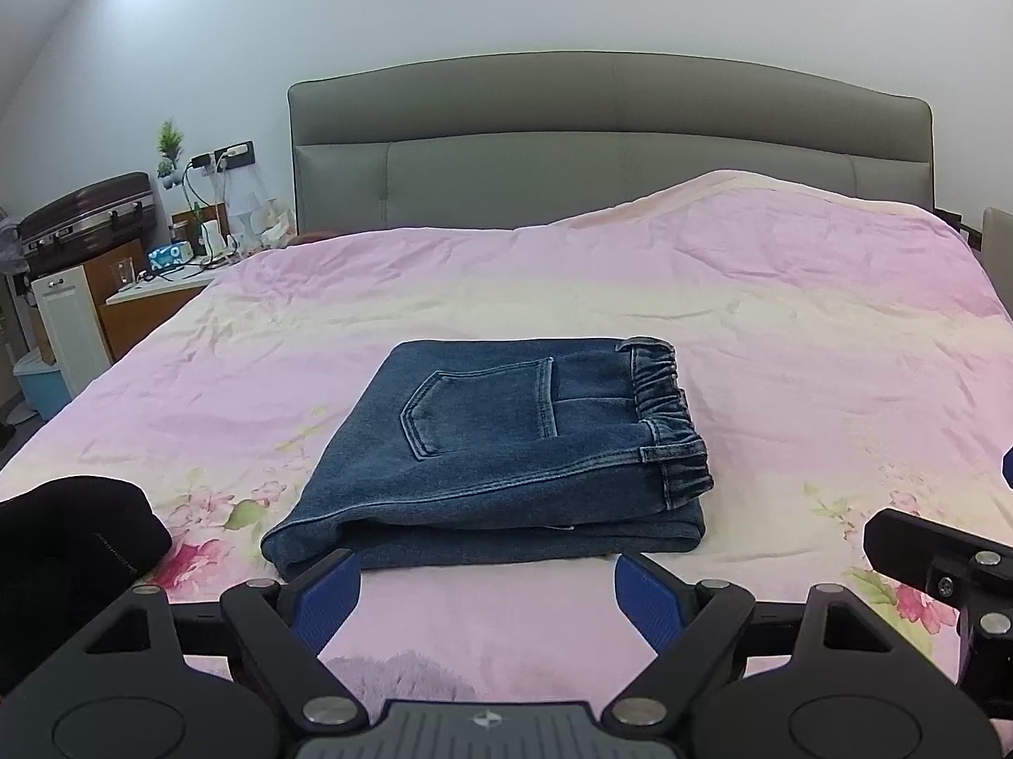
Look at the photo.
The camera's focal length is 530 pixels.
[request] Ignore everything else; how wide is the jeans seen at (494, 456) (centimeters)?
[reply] 28.1cm
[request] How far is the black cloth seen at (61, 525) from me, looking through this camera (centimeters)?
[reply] 28.7cm
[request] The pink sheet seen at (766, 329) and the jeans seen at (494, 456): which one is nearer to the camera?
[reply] The jeans
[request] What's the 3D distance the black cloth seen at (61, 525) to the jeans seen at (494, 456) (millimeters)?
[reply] 330mm
